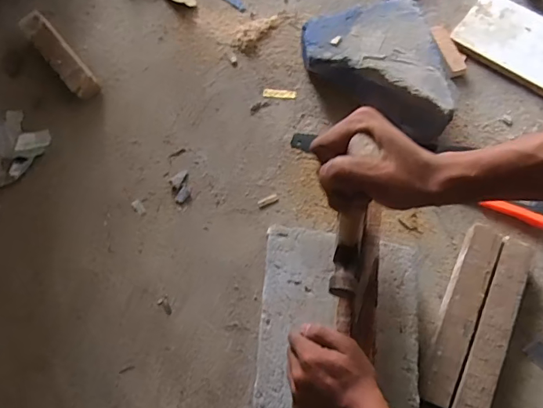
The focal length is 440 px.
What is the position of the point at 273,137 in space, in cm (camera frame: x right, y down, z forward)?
(0.4, -11.0, 73.7)

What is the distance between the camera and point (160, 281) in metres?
0.662

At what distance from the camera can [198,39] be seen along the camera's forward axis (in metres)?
0.814

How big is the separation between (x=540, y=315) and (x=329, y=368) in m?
0.363

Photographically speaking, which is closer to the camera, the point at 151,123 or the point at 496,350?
the point at 496,350

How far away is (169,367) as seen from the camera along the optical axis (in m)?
0.616

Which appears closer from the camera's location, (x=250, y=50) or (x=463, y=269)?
(x=463, y=269)

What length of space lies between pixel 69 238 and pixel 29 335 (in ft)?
0.488

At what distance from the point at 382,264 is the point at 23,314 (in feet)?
1.725

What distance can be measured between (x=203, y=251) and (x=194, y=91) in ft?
0.952

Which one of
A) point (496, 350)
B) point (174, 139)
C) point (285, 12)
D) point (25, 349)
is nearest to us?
point (496, 350)

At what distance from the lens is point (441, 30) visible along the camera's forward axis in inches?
30.94

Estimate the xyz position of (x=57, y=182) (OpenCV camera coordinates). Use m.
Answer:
(-0.345, -0.035, 0.721)

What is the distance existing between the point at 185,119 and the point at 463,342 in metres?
0.549

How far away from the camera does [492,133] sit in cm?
71.6

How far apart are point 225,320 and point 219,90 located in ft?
1.292

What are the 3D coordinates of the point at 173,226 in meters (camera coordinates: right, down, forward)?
(-0.152, 0.035, 0.692)

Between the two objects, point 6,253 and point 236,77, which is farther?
point 236,77

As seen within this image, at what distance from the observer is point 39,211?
706mm

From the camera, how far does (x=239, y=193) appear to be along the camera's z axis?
707 mm

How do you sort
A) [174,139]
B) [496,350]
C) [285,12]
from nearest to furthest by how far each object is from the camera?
1. [496,350]
2. [174,139]
3. [285,12]

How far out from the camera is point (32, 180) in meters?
0.724

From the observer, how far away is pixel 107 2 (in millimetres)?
858
